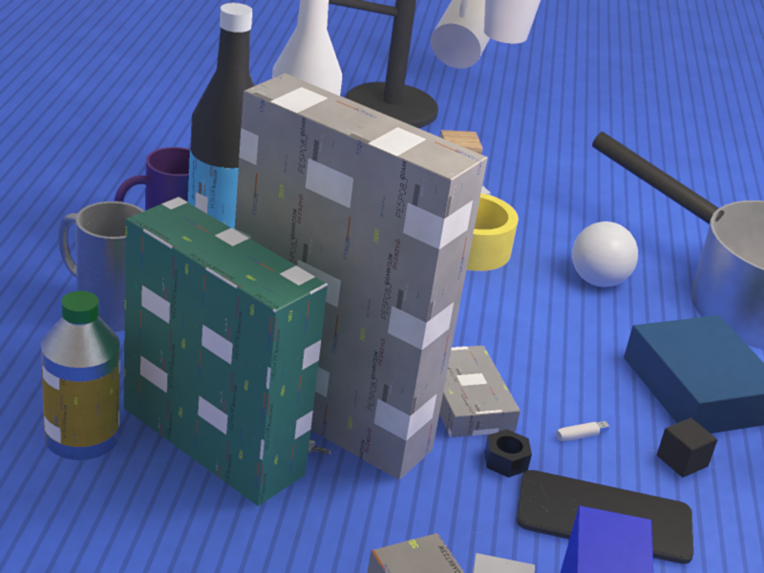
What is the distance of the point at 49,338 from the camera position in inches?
40.85

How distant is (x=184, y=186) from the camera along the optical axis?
132.7 centimetres

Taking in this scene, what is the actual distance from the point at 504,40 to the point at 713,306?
474mm

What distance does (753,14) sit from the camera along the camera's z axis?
2265mm

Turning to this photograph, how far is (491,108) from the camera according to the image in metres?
1.79

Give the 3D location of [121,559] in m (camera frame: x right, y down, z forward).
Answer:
(-0.207, 0.217, 0.993)

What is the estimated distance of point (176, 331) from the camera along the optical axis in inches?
41.14

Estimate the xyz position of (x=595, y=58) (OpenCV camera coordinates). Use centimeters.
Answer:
(34.1, -36.4, 199.6)

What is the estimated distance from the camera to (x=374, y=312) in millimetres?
1044

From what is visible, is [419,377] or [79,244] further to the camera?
[79,244]

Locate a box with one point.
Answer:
(476, 395)

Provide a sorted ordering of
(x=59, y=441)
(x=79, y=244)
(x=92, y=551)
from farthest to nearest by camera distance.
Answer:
(x=79, y=244) → (x=59, y=441) → (x=92, y=551)

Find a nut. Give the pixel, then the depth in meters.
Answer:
(507, 453), 1.158 meters

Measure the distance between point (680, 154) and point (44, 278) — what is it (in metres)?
0.90

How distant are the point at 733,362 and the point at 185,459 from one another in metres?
0.55

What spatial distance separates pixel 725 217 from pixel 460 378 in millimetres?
425

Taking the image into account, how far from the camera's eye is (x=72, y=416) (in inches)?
41.49

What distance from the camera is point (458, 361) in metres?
1.22

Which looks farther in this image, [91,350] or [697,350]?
[697,350]
